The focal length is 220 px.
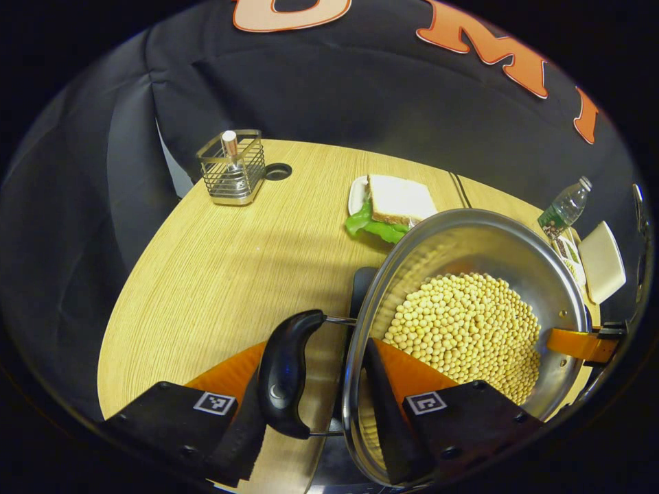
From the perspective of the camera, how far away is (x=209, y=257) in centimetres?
26.7

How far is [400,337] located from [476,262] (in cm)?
13.1

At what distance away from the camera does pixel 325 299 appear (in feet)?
0.818

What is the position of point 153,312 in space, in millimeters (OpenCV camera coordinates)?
(-228, 97, 205)

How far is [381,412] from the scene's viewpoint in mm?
67

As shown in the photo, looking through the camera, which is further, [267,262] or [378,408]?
[267,262]

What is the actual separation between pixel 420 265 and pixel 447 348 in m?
0.091

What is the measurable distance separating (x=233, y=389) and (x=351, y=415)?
0.193 feet

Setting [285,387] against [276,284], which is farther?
[276,284]

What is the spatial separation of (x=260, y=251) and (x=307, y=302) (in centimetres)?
10.1

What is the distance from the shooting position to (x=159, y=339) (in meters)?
0.188

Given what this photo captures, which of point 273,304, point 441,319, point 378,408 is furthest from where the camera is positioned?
point 273,304

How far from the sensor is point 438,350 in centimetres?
15.4

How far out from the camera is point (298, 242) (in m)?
0.296

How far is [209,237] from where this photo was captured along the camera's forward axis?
28.7 cm

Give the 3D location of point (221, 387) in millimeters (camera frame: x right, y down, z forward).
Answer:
(-50, 76, 74)

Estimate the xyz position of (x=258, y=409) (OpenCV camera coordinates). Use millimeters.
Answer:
(-29, 78, 64)

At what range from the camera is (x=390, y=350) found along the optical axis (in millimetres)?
119

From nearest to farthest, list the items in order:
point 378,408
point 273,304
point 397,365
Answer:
point 378,408
point 397,365
point 273,304

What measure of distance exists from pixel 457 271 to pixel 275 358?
0.204m

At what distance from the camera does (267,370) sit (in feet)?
0.303

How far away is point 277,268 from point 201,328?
12.9cm

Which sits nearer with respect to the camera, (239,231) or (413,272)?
(413,272)
